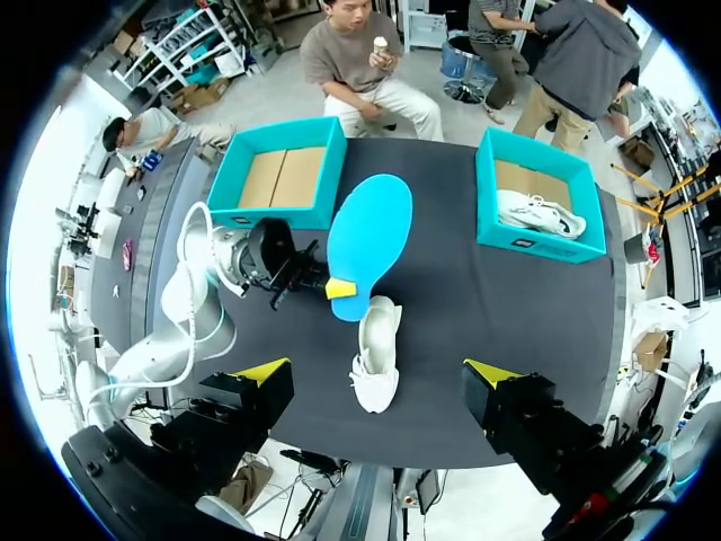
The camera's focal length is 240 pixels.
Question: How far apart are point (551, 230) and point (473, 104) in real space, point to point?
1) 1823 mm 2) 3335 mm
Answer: 1

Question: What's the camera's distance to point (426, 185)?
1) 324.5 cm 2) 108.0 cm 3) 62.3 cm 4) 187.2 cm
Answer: 3

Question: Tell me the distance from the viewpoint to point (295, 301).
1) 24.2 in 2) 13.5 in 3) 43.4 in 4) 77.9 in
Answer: 1

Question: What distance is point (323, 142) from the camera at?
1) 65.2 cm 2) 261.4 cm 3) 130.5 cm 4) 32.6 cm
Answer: 1

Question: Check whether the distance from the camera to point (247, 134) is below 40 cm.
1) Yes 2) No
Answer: 2

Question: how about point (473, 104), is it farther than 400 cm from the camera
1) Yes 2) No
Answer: 2

